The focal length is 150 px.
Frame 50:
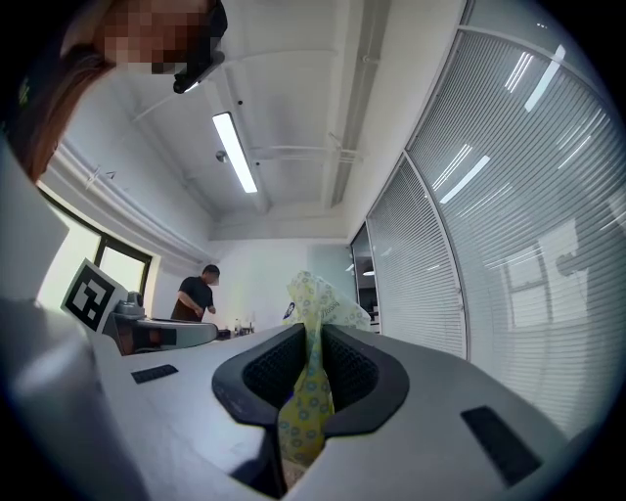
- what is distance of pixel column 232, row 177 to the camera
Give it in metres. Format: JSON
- {"answer_m": 2.40}
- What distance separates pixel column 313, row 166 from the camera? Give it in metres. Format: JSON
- {"answer_m": 2.55}
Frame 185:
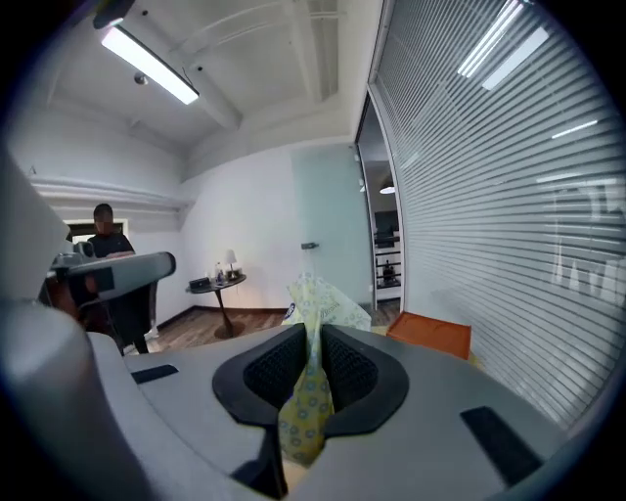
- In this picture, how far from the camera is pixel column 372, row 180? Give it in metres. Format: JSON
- {"answer_m": 1.95}
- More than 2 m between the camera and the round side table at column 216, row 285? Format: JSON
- {"answer": false}
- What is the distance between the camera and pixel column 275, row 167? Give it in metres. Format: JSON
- {"answer_m": 1.86}
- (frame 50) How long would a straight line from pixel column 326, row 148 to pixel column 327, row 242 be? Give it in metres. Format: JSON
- {"answer_m": 1.68}
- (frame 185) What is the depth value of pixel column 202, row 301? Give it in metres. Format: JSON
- {"answer_m": 2.34}
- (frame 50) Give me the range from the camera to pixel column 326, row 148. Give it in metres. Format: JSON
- {"answer_m": 1.89}
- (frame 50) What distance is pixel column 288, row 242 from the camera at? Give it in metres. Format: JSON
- {"answer_m": 2.91}
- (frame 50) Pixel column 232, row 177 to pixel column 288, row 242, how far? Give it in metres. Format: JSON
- {"answer_m": 1.65}
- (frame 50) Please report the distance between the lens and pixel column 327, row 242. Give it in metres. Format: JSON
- {"answer_m": 2.93}
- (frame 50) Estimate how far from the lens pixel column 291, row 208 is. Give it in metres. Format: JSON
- {"answer_m": 3.37}
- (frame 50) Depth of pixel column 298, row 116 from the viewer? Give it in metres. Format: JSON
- {"answer_m": 1.68}
